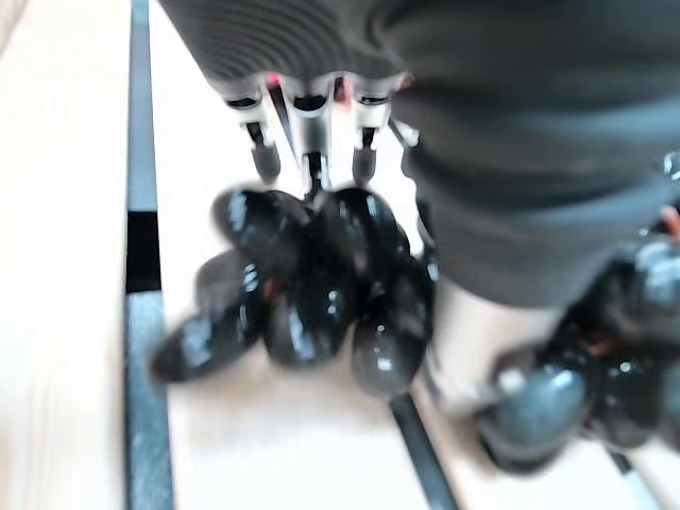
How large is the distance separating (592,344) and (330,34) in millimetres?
105

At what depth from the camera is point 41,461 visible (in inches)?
3.53

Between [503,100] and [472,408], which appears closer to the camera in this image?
[503,100]

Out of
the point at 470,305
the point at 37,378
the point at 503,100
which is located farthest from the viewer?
the point at 37,378

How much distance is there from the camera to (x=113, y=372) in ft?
0.34

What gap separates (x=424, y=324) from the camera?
0.289 ft

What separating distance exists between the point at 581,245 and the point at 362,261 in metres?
0.06

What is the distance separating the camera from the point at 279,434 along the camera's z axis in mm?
107

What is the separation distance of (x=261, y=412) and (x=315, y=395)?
0.02 meters

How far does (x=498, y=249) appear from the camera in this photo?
5.9 cm

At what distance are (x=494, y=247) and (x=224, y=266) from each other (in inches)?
3.06

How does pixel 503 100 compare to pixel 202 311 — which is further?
pixel 202 311

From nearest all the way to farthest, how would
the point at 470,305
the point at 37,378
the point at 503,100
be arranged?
the point at 503,100 → the point at 470,305 → the point at 37,378

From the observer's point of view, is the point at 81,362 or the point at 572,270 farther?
the point at 81,362

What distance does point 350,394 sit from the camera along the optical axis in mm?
116

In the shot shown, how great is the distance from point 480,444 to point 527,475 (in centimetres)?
1.6

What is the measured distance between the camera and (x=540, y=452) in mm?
91

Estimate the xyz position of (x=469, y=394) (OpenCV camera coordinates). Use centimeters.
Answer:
(3.2, 3.2, 8.8)

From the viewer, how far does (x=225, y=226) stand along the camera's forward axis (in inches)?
4.10

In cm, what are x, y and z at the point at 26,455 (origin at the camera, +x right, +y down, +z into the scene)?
(-8.8, 4.9, 8.9)

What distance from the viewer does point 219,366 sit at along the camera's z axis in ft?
0.30

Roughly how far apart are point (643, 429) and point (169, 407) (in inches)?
5.35

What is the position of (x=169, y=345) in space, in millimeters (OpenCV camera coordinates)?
(-49, 20, 91)
